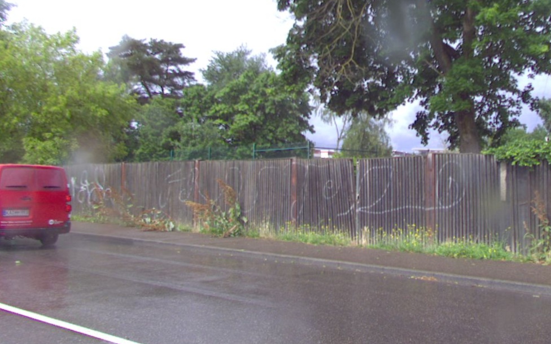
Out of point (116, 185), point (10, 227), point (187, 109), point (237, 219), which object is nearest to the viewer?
point (10, 227)

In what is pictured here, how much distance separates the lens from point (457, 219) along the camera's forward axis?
11.3m

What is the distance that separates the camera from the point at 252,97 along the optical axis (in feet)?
234

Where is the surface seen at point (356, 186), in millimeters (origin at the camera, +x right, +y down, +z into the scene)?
(1916, 343, 13090)

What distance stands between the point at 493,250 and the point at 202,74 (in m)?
72.3

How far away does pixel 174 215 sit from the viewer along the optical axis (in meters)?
18.0

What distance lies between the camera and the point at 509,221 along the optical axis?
10.5m

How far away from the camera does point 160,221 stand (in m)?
18.6

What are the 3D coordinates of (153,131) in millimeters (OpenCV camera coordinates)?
(-13864, -4557, 68036)

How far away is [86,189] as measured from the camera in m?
13.4

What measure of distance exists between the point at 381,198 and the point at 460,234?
2.08 meters

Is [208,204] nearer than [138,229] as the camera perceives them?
Yes

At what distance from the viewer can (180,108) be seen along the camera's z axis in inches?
2963

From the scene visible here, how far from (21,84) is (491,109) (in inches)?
769

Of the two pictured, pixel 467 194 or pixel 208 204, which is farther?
pixel 208 204

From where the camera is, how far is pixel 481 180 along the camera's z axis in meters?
11.0

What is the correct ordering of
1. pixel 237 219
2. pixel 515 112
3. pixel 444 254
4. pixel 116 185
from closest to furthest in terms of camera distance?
pixel 444 254
pixel 237 219
pixel 116 185
pixel 515 112

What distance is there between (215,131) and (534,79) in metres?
46.2

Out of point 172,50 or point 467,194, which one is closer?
point 467,194

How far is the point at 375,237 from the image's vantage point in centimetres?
1265

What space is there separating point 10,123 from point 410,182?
61.2 feet

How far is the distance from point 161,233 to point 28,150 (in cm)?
977

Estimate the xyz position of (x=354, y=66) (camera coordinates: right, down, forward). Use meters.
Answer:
(3.25, -4.15, 22.56)
